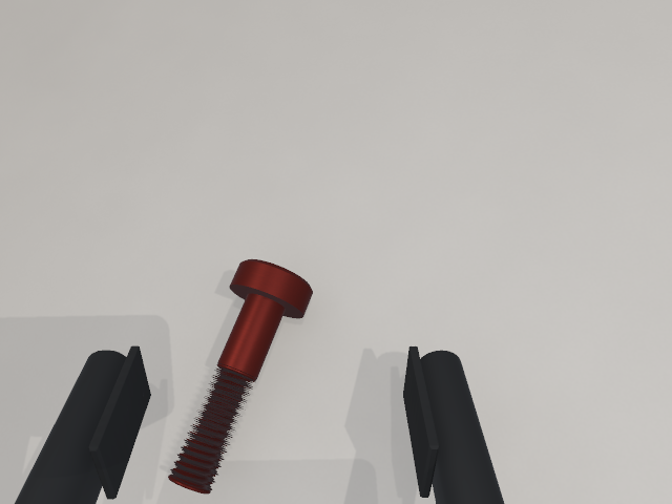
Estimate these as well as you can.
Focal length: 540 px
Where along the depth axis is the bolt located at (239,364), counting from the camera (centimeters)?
about 14.1 centimeters
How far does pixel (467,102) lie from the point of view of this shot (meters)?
about 0.180 meters
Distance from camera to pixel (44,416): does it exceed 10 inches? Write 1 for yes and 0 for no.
0
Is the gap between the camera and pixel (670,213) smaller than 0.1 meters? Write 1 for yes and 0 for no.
0
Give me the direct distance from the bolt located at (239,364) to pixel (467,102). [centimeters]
about 11.3 centimeters
